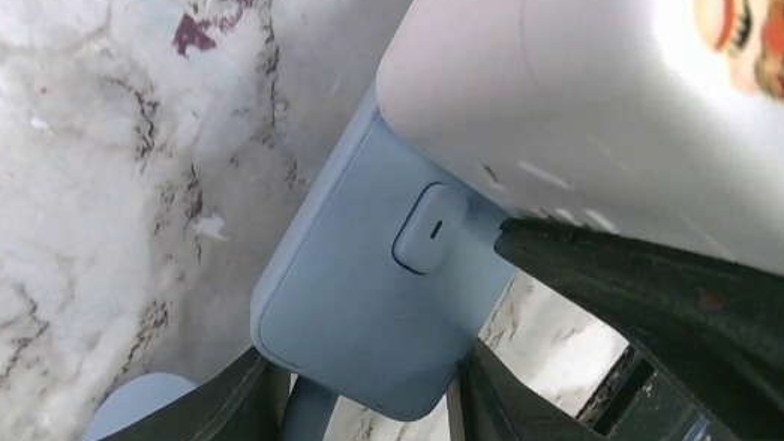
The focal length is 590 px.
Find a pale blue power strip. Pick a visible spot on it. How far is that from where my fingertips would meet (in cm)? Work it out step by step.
Where the fingertips would meet: at (372, 347), depth ~ 14.9 cm
Pale blue power strip: at (383, 284), depth ~ 11.7 cm
Ahead = object depth - fingertip depth = 11.7 - 14.9 = -3.2 cm
Right of the fingertips ~ 0.3 cm
Down from the fingertips ~ -1.7 cm
Total distance = sqrt(ahead**2 + right**2 + down**2) = sqrt((-3.2)**2 + 0.3**2 + (-1.7)**2) = 3.6 cm
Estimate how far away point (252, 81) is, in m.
0.147
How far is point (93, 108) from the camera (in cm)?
13.1
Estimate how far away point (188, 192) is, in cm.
14.7
